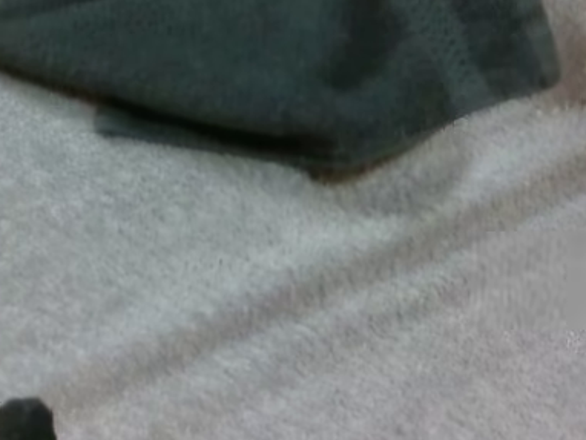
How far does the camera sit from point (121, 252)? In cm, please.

39.5 centimetres.

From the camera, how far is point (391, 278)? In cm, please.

40.6 centimetres.

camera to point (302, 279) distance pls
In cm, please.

40.0 centimetres.

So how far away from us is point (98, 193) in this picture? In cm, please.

40.6 centimetres.

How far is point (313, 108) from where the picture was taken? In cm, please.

42.1 centimetres.

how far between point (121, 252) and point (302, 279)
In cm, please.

7.8 centimetres.

